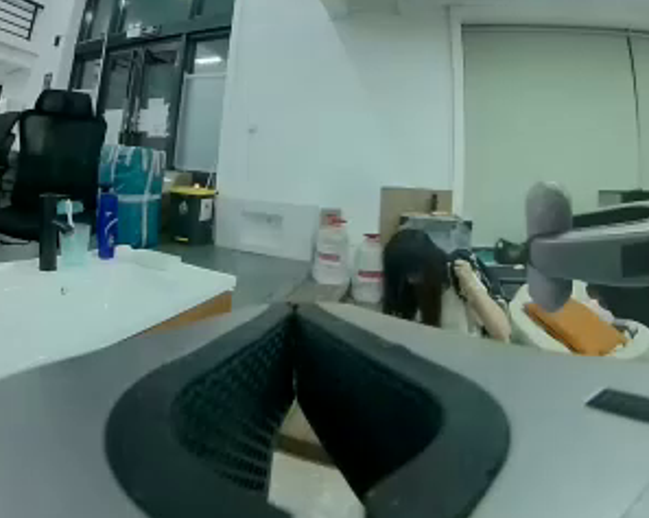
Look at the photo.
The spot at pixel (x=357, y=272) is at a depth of two hundred fifty-nine centimetres.
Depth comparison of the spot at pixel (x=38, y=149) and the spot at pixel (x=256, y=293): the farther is the spot at pixel (x=256, y=293).
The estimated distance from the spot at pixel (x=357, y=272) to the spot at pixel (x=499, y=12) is two hundred fifty-three centimetres.
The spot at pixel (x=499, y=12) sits two hundred sixteen centimetres from the camera.
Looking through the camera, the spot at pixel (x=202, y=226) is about three hundred four centimetres away.
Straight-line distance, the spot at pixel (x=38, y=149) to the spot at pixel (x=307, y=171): two hundred fourteen centimetres.
